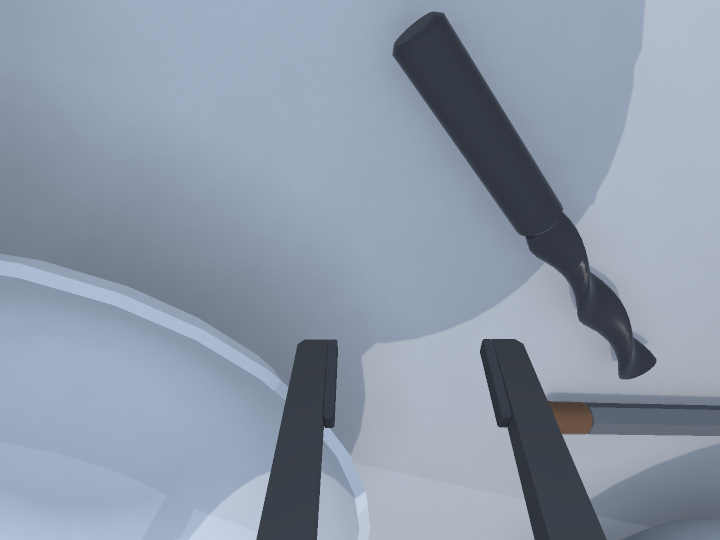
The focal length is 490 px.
Looking at this photo, what's the depth of the bowl @ column 139, row 419 (centimetres)? Answer in a sentence.
The depth is 15.3 cm.
Let me know the depth of the spot at pixel column 405, row 227. (in centimetres) Tell me briefly.
Somewhere near 12.9 cm.
From this vantage point, how far off is the spot at pixel column 187, row 265 (centimetres)? Tell me briefly.
About 13.0 cm from the camera.
